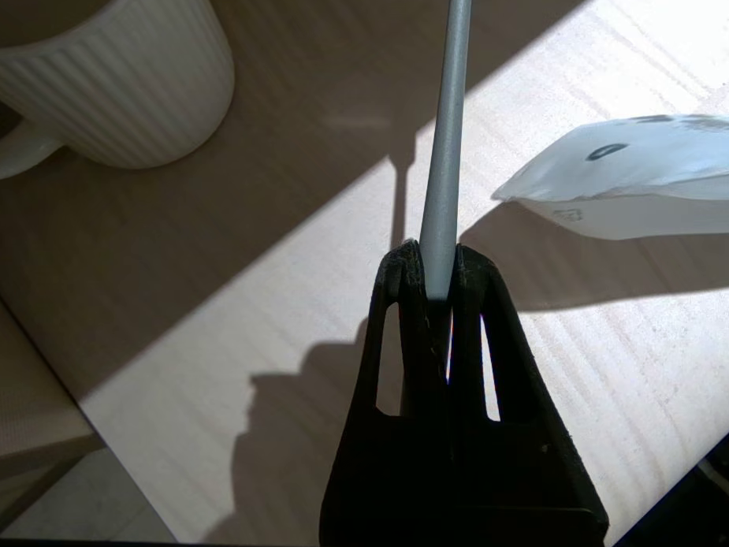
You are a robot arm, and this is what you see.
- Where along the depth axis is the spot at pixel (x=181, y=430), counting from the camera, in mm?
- 224mm
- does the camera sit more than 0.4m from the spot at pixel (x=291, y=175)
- no
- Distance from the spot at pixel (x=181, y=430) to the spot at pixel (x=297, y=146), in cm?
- 13.7cm
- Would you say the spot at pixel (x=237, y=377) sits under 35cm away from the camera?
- yes
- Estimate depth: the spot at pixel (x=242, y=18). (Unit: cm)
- 25.7cm
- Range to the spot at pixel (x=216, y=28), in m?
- 0.220m
